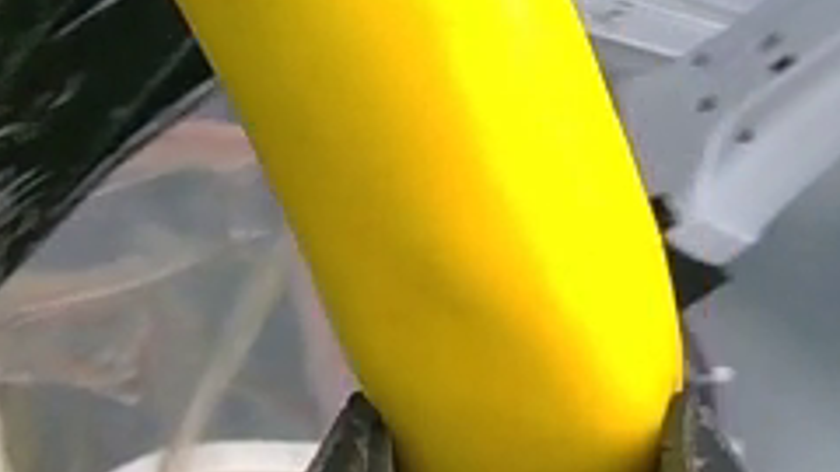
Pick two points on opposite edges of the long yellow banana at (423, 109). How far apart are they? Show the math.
True size ~ 3.3 cm
Edge pixels: (263, 160), (594, 56)
Size in the image = sqrt((594 - 263)**2 + (160 - 56)**2) = 347 px
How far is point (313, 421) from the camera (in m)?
0.554
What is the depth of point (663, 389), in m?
0.140
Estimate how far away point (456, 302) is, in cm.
12.7
